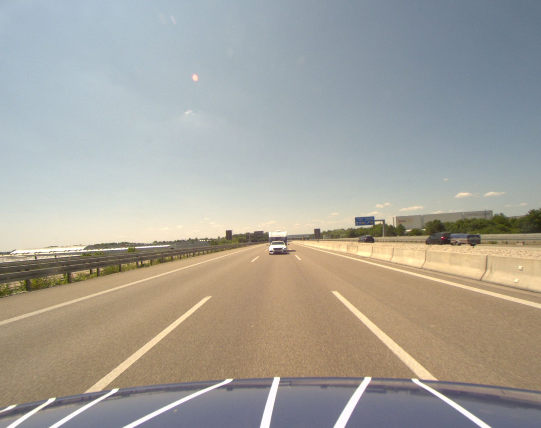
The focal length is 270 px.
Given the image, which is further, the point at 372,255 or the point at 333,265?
the point at 372,255

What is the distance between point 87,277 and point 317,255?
55.5ft

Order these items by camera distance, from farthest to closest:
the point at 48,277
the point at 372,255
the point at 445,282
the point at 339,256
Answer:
the point at 339,256 → the point at 372,255 → the point at 48,277 → the point at 445,282

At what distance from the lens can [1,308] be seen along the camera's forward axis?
24.6ft

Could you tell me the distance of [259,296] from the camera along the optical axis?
7.66 meters

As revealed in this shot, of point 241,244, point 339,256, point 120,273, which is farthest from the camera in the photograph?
point 241,244

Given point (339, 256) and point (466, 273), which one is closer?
point (466, 273)

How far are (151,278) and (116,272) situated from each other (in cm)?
416

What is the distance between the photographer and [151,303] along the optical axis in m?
7.38

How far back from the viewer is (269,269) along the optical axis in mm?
14408

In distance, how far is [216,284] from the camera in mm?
10023

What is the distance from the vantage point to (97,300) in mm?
8050

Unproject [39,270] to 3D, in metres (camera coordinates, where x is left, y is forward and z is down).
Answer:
(9.16, 10.74, 2.27)

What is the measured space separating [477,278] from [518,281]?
1.41 m

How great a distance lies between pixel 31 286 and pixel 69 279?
71.1 inches

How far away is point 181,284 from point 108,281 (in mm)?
4395

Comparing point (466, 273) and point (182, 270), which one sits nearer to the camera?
point (466, 273)

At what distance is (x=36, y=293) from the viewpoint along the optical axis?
1028 cm

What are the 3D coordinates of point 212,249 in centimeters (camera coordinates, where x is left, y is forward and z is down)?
(788, 3674, 495)

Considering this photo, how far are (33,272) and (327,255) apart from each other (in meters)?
19.3

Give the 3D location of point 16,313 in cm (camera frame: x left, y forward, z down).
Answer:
(653, 687, 258)

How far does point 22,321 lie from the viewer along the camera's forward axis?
6.14 m

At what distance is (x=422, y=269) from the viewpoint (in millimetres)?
11494
